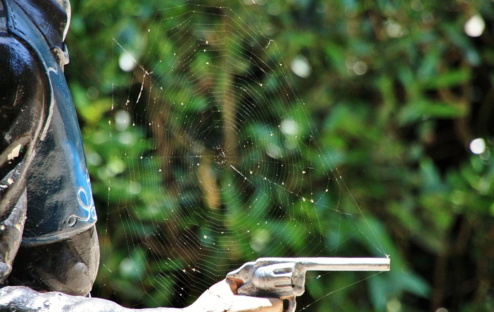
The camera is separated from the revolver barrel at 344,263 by 121 centimeters.
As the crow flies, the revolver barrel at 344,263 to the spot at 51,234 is 44 centimeters.
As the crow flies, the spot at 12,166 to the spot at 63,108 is 19 centimeters.
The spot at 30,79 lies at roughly 111 centimeters from the camera.
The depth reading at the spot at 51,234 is 127 centimeters.
